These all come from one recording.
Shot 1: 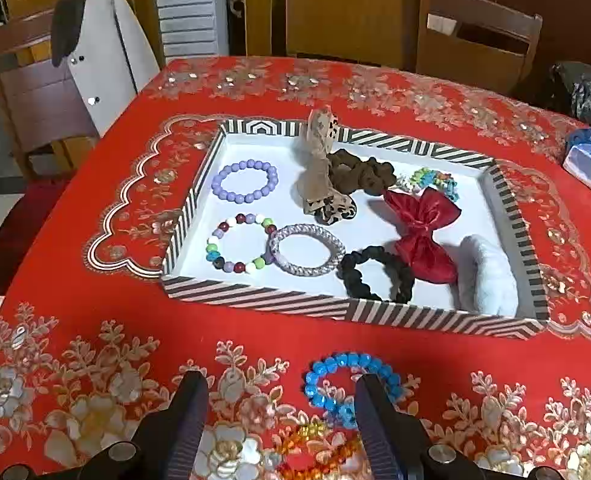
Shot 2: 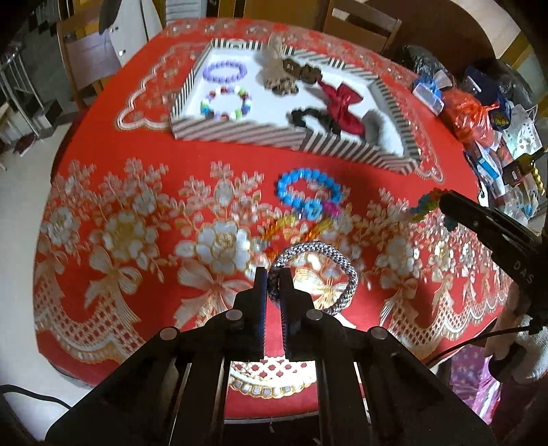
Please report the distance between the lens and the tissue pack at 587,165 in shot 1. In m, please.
0.466 metres
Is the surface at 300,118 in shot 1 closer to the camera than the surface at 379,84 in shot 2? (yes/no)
no
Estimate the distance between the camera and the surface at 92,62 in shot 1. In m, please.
0.754 metres
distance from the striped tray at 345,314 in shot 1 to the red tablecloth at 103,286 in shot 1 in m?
0.214 metres
